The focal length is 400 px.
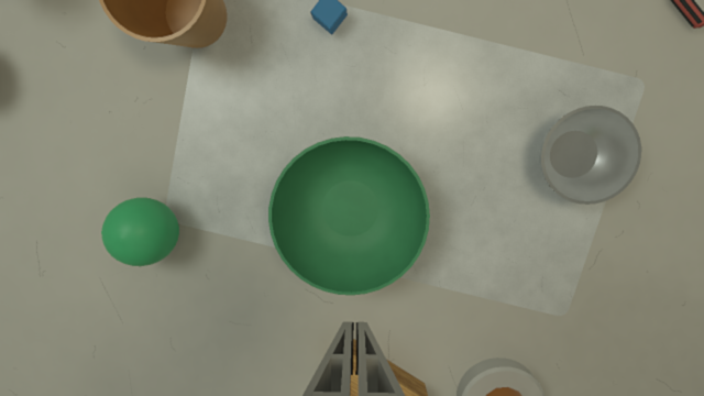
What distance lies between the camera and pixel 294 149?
16.05 inches

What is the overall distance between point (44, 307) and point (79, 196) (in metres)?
0.134

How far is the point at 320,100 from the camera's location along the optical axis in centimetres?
40.0

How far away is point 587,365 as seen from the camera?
1.423 ft

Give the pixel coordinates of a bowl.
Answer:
[349, 216]

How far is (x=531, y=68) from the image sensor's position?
15.36 inches

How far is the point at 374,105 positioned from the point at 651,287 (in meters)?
0.346

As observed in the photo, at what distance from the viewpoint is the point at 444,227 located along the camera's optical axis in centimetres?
41.5

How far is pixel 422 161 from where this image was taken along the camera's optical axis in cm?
40.6

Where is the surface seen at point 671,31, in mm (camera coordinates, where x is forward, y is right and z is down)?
(382, 304, -159)

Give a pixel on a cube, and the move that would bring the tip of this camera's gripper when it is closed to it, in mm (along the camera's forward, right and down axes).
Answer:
(329, 14), offset (219, -22, -216)

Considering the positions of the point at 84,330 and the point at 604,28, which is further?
the point at 84,330

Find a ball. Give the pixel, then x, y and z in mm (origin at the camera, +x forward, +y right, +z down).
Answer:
(140, 231), at (360, -190, 30)

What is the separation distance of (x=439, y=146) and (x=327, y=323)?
0.222 meters

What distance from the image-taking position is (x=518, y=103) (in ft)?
1.297

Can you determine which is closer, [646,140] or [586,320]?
[646,140]

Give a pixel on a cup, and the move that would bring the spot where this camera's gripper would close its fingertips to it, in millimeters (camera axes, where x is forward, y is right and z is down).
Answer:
(169, 20), offset (242, -177, -222)

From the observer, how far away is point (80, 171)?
16.43 inches

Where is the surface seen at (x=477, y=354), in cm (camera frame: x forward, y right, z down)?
(43.5, 13.7, 17.0)

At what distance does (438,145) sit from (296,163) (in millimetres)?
144

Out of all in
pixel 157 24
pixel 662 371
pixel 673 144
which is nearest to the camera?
pixel 157 24
